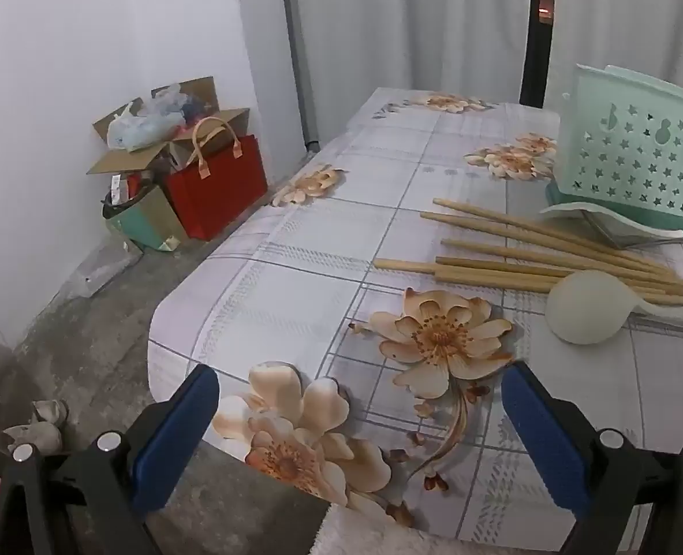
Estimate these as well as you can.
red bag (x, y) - <218, 186>
